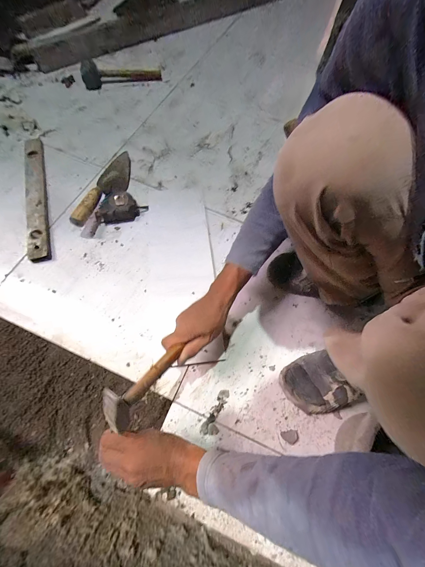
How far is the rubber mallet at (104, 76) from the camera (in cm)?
87.7
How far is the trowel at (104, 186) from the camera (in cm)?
66.4
